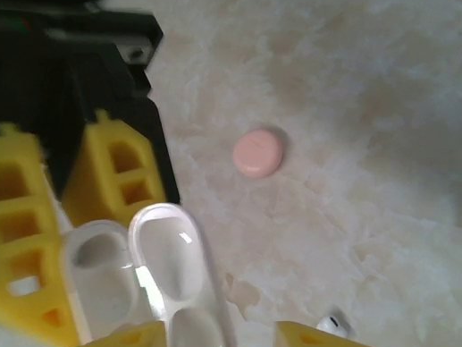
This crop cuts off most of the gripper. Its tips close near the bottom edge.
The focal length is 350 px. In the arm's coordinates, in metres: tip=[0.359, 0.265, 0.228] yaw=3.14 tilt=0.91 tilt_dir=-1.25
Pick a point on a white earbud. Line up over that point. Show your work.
White earbud: pixel (335, 324)
Spot straight below the gripper: (229, 339)
Gap right in the picture ≈ 0.014 m
Gap up in the picture ≈ 0.017 m
Picture right, in the arm's axes = (cos(yaw), sin(yaw)) = (cos(3.14), sin(3.14)) = (-1.000, 0.002)
Picture up, in the arm's axes = (-sin(yaw), cos(yaw)) = (-0.002, -1.000)
Move = gap right * picture right + gap up * picture up = 0.014 * (-1.000, 0.002) + 0.017 * (-0.002, -1.000) = (-0.014, -0.017) m
New position = tip + move = (0.359, 0.265) + (-0.014, -0.017) = (0.345, 0.248) m
Length of the move = sqrt((-0.014)^2 + (-0.017)^2) = 0.022 m
Lined up to begin with (within 0.02 m)? 0.022 >= 0.02, so no
